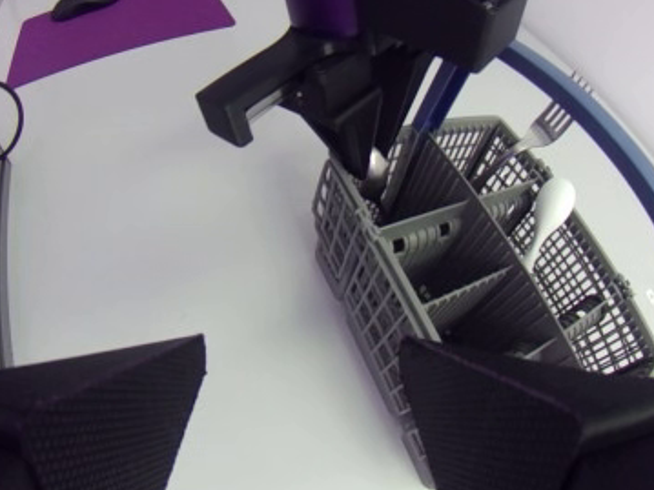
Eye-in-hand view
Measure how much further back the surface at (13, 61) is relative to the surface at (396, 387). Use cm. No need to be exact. About 20 cm.
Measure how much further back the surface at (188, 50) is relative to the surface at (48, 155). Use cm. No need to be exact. About 12 cm.
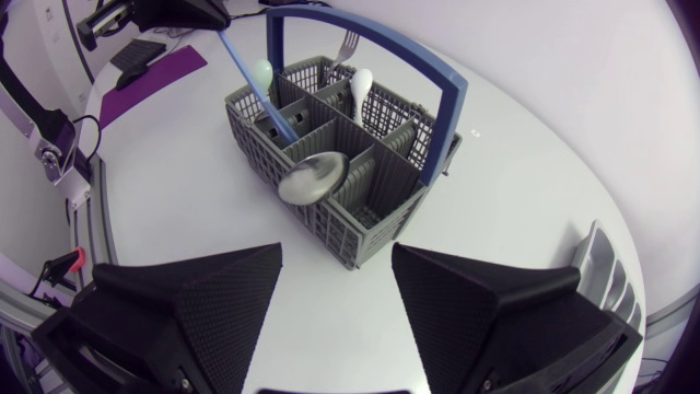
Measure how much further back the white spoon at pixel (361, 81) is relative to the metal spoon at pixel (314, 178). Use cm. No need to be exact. About 14 cm.
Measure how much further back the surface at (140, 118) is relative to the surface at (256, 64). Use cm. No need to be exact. About 16 cm.
